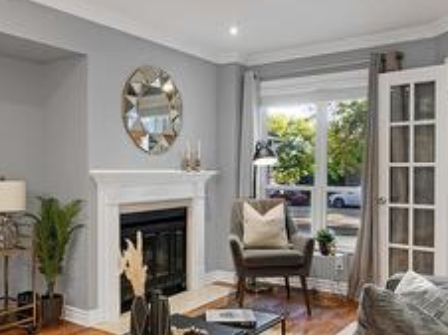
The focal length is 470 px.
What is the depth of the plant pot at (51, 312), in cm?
369.9
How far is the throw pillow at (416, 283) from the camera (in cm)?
185.1
